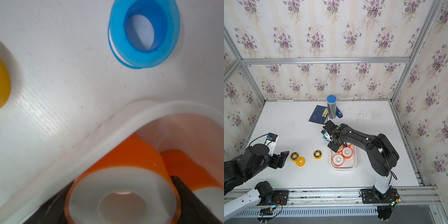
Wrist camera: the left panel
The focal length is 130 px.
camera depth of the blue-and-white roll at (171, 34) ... 94 mm
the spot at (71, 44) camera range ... 110 mm
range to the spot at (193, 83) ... 129 mm
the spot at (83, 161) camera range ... 65 mm
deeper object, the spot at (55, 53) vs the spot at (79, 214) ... the spot at (55, 53)
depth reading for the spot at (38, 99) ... 119 mm
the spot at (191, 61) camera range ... 123 mm
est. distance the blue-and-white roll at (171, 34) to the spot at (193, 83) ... 60 mm
